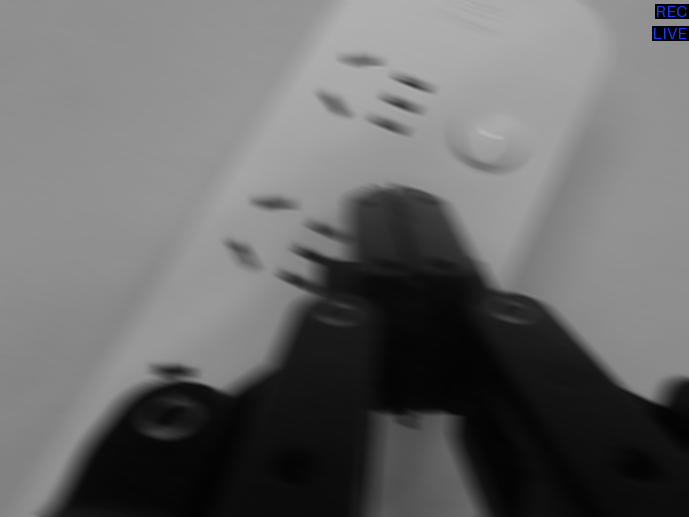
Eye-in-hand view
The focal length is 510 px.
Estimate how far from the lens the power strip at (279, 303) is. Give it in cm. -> 11.1 cm
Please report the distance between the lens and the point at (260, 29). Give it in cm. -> 17.2 cm
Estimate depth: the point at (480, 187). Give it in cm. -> 11.5 cm
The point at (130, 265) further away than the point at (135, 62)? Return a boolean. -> False
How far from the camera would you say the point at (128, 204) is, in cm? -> 15.7 cm
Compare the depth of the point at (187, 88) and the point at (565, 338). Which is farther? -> The point at (187, 88)
